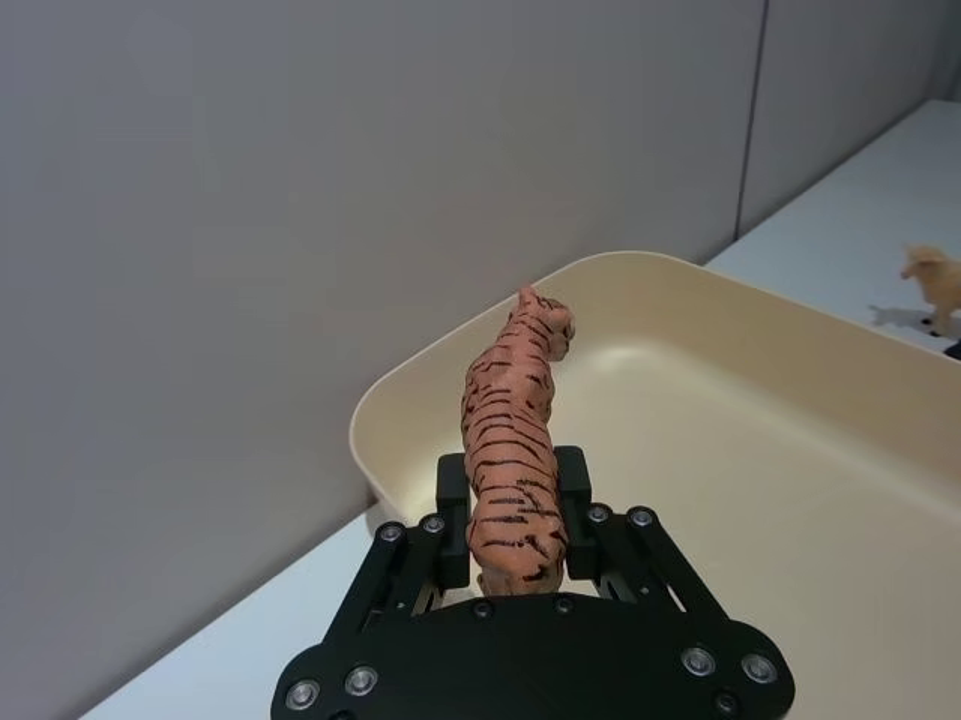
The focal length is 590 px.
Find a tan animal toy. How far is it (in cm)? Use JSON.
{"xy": [936, 270], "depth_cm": 38.5}
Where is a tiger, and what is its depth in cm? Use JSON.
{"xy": [515, 528], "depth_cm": 14.2}
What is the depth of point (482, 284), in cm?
35.7
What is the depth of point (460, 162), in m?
0.305
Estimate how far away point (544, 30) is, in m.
0.304
